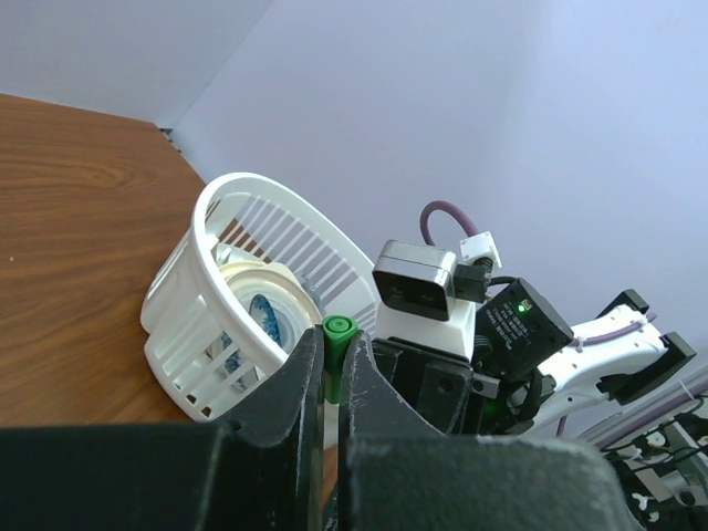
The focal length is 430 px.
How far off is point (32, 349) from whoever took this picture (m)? 0.393 m
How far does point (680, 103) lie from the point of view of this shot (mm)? 675 mm
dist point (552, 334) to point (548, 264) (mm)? 534 mm
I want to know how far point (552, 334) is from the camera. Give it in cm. 28.9 cm
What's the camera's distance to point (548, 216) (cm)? 76.2 cm
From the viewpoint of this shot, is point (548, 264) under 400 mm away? no
